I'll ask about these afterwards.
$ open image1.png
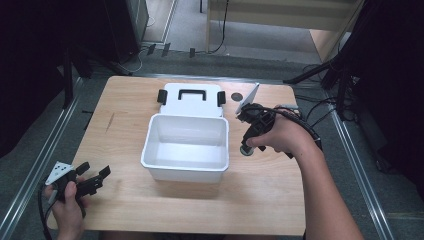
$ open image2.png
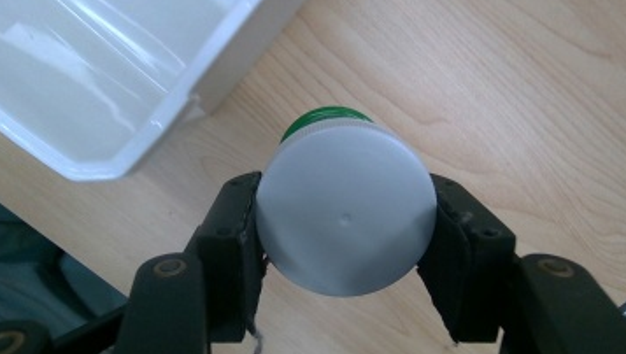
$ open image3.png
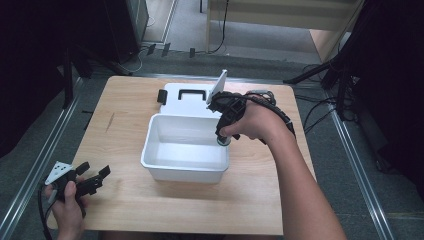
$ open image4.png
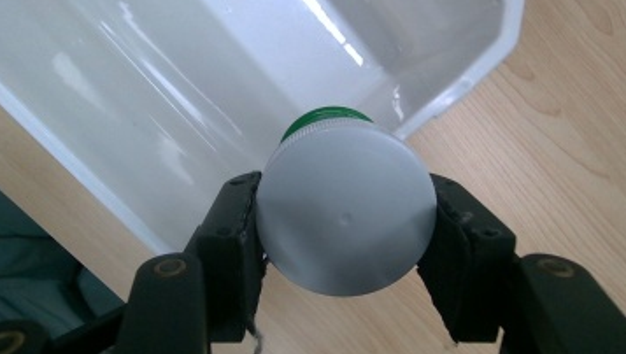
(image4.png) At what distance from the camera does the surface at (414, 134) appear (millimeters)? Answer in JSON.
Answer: {"estimate_mm": 278}
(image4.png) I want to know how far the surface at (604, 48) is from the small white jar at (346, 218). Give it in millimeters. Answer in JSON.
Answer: {"estimate_mm": 283}
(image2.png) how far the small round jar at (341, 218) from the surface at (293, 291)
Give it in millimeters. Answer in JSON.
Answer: {"estimate_mm": 216}
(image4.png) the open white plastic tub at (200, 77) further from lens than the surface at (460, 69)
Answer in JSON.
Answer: {"estimate": true}
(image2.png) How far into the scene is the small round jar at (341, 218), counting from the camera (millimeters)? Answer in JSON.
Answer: {"estimate_mm": 84}
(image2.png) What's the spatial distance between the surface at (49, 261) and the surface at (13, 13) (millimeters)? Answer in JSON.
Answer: {"estimate_mm": 300}
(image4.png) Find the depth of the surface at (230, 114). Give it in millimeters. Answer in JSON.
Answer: {"estimate_mm": 274}
